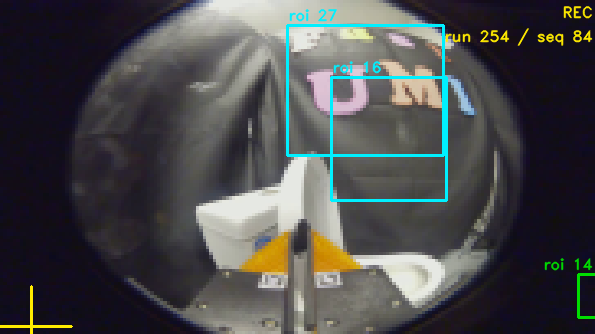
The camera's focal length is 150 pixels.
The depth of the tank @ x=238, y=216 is 0.174 meters.
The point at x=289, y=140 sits 0.736 meters from the camera.
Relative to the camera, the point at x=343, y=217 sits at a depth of 0.678 meters.
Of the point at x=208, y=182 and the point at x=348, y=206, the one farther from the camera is the point at x=348, y=206.
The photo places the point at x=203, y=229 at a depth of 0.206 meters.
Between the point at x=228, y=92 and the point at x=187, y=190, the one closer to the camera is the point at x=187, y=190.
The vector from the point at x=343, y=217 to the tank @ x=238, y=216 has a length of 0.620 meters.
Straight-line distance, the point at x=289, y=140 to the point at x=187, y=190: 0.518 meters.
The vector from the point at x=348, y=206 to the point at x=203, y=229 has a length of 0.618 meters.
